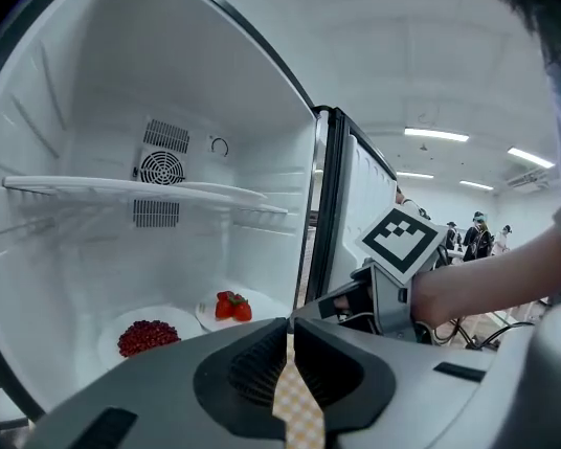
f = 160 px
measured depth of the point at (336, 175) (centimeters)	27.8
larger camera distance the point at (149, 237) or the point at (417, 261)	point at (149, 237)
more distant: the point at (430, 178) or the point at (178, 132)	point at (430, 178)
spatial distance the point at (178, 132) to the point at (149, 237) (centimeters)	20.7
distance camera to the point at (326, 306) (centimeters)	14.5
